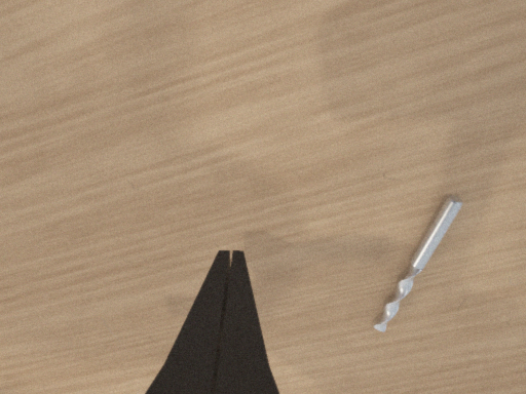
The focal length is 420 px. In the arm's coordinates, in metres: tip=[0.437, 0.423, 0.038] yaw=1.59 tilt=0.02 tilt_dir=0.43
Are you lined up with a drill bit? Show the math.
Drill bit: pixel (422, 255)
Going straight down, the gripper lands at: (235, 230)
Error right in the picture ≈ 0.060 m
Error up in the picture ≈ -0.006 m
Picture right, in the arm's axes = (cos(yaw), sin(yaw)) = (cos(1.59), sin(1.59)) = (-0.019, 1.000)
Picture up, in the arm's axes = (-sin(yaw), cos(yaw)) = (-1.000, -0.019)
Move = error right × picture right + error up × picture up = 0.060 × (-0.019, 1.000) + (-0.006) × (-1.000, -0.019) = (0.005, 0.060) m
Goal = tip + move = (0.437, 0.423) + (0.005, 0.060) = (0.442, 0.483) m
Length of the move = √(0.005² + 0.060²) = 0.060 m
Lined up (within 0.02 m)? 0.060 ≥ 0.02, so no
